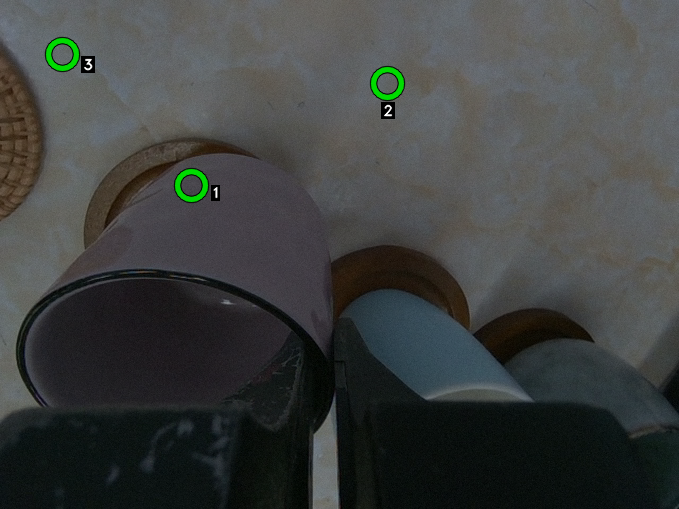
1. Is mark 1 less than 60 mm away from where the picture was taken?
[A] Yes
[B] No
B
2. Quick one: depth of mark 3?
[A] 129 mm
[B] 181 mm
B
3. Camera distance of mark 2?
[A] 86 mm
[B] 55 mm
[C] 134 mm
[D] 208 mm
D
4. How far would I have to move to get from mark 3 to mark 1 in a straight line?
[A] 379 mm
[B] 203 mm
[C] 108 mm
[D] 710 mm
C
